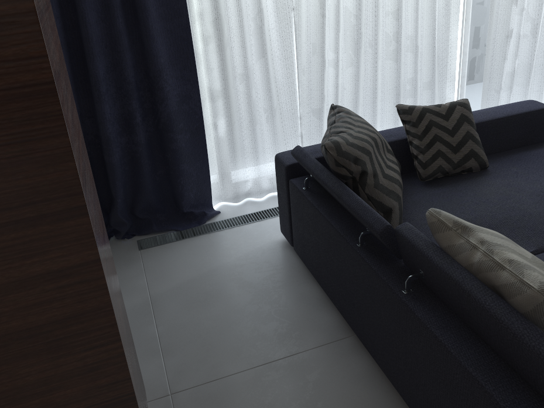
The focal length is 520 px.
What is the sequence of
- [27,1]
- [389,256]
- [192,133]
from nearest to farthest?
[27,1] → [389,256] → [192,133]

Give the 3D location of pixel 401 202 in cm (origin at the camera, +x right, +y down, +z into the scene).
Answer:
(55, -1, 221)

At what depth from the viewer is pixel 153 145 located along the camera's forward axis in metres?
2.87

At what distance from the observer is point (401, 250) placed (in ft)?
5.75

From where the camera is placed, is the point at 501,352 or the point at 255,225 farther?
the point at 255,225

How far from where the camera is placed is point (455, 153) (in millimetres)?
2550

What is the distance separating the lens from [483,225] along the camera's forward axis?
218cm

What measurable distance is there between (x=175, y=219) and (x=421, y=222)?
1.46 meters

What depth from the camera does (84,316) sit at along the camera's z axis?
4.10ft

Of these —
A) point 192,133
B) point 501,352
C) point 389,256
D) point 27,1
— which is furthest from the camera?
point 192,133

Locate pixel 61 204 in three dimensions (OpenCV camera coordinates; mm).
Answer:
(-453, 0, 1111)

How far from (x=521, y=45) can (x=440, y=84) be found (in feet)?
2.05

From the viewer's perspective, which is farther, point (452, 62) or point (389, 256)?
point (452, 62)

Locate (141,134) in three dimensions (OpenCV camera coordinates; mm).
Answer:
(-703, -375, 2758)

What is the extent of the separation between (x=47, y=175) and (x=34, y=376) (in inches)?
20.6

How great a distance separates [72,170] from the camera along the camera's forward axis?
1.09 meters

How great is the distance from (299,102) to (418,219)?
1.14 metres

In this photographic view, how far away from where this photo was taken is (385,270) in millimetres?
1780

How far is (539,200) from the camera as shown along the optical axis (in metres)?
2.32

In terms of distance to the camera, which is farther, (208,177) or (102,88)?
(208,177)

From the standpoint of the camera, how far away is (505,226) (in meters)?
2.17

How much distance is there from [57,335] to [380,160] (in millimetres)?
1449

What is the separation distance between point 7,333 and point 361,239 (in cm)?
118
